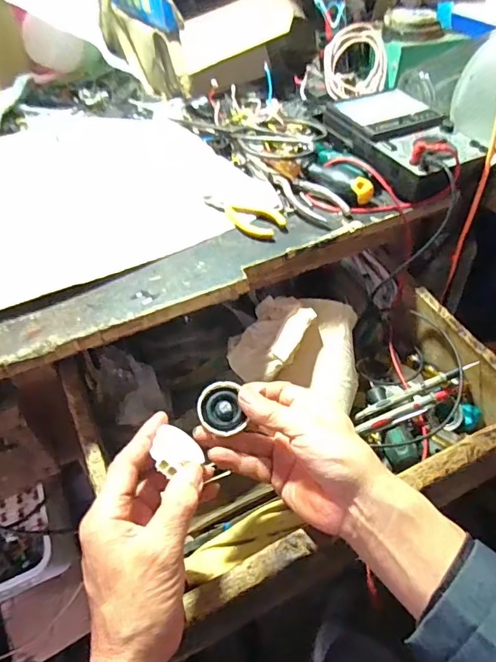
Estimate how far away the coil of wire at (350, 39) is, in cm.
64.0
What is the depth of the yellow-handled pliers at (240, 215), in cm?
48.8
